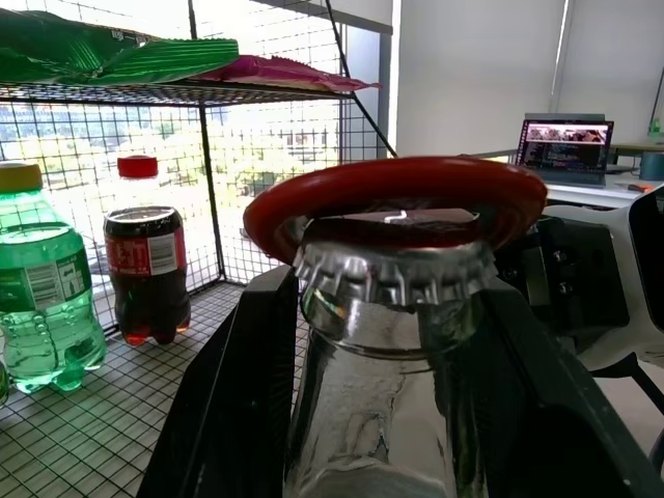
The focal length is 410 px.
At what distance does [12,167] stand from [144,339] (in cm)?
17.1

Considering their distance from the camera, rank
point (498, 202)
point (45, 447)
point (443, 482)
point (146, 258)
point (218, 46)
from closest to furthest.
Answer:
1. point (498, 202)
2. point (443, 482)
3. point (218, 46)
4. point (45, 447)
5. point (146, 258)

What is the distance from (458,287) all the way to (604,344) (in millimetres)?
126

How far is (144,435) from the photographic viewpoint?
0.258 m

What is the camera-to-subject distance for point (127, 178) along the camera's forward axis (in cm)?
32.6

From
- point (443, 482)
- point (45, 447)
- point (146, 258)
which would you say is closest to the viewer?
point (443, 482)

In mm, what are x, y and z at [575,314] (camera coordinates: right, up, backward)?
(84, -23, -140)

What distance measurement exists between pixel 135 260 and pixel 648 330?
329mm

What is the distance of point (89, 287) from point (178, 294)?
73 millimetres

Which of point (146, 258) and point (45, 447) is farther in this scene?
point (146, 258)

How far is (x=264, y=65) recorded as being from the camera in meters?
0.218

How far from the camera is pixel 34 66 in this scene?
0.126 meters

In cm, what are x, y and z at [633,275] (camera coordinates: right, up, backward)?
(10.8, -1.0, -14.5)

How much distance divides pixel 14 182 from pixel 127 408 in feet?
0.554

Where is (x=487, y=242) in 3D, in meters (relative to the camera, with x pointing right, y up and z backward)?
(0.028, 0.001, -0.075)

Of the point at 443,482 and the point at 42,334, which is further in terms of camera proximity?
the point at 42,334

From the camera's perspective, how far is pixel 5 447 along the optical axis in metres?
0.246

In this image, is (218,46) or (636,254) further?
(218,46)

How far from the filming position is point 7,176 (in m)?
0.260

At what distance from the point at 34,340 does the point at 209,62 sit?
233 millimetres

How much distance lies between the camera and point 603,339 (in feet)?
0.515

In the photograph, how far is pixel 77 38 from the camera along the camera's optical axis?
140mm

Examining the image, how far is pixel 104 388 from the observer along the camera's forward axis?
30.2 centimetres
